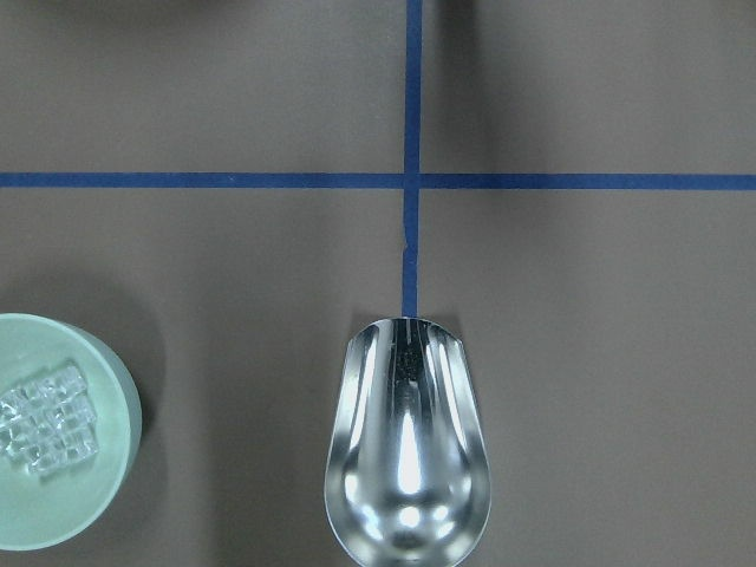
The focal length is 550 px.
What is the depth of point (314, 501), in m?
0.360
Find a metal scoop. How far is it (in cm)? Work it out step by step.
Location: (408, 455)
Endpoints: (331, 442), (483, 442)
Span in pixels = 483 - 331 = 152 px
Real span ≈ 9.5 cm
Depth = focal length × real span / span in pixels = 550 × 9.5 / 152 = 34.4 cm
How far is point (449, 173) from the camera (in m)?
0.356
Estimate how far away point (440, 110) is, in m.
0.356
